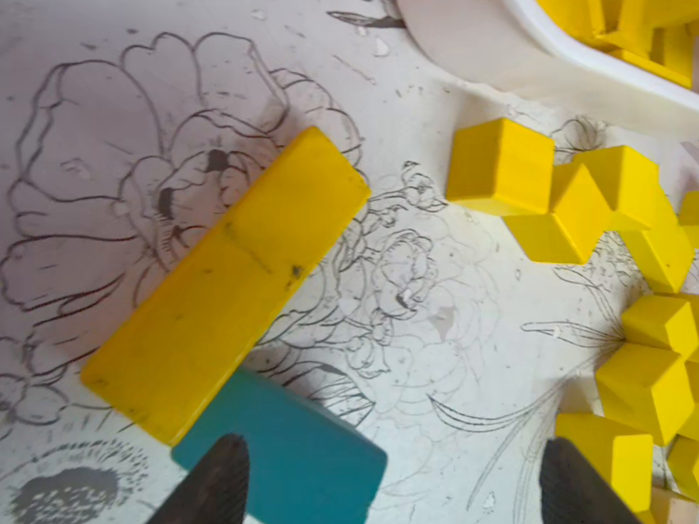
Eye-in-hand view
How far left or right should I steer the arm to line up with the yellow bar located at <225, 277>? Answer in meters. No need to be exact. 0.05 meters left
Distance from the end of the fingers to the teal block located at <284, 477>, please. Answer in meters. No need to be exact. 0.06 meters
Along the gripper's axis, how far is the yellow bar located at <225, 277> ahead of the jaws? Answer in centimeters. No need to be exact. 5 centimeters
